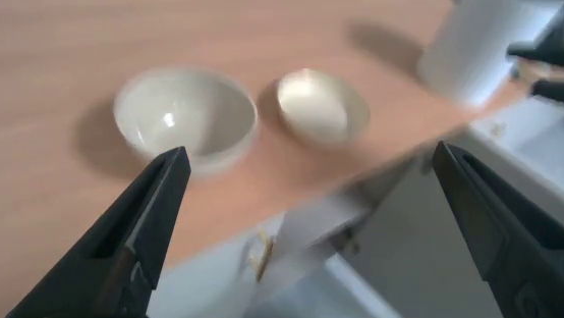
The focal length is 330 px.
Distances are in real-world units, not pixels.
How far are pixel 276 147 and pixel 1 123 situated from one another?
31.3cm

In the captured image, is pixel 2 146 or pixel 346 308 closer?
pixel 2 146

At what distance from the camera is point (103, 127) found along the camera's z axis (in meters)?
0.403

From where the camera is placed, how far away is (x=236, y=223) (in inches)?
14.47

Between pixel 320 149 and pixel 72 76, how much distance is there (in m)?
0.341

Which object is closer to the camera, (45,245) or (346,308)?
(45,245)

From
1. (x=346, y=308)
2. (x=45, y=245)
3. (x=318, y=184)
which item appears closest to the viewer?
(x=45, y=245)

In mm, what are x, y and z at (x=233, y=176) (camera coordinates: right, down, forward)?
(-58, 22, 403)

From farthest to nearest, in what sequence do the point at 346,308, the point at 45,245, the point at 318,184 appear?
the point at 346,308
the point at 318,184
the point at 45,245

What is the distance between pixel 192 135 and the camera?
424 mm

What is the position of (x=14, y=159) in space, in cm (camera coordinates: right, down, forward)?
(-27.9, 0.1, 34.9)

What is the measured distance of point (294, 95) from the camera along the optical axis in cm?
52.6

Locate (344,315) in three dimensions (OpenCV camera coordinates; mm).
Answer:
(213, 531, 1105)

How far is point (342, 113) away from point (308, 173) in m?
0.145

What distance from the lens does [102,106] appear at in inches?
16.59

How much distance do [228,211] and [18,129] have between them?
0.814 ft

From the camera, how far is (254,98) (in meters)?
0.502

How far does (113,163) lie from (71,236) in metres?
0.091

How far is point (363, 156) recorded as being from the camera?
0.485m

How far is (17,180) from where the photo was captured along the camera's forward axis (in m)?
0.338

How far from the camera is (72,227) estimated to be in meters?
0.324
